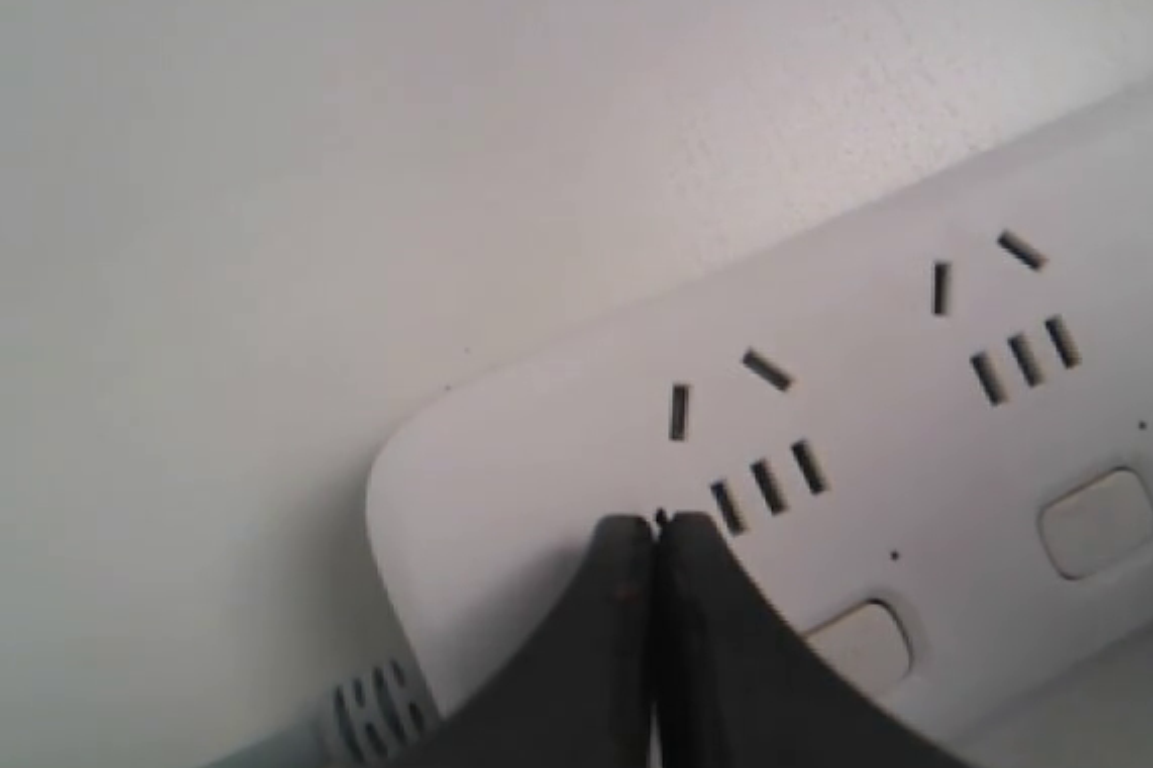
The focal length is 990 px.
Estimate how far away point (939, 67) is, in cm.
17.5
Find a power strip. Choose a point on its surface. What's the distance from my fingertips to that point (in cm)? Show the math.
Where the fingertips would meet: pixel (656, 630), depth ≈ 12.0 cm
Power strip: pixel (972, 421), depth ≈ 14.1 cm
Ahead = object depth − fingertip depth = 14.1 − 12.0 = 2.1 cm
Right of the fingertips ≈ 4.5 cm
Down from the fingertips ≈ -2.4 cm
Total distance = √(ahead² + right² + down²) = √(2.1² + 4.5² + (-2.4)²) = 5.5 cm
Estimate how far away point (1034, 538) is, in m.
0.141
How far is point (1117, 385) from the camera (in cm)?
14.5
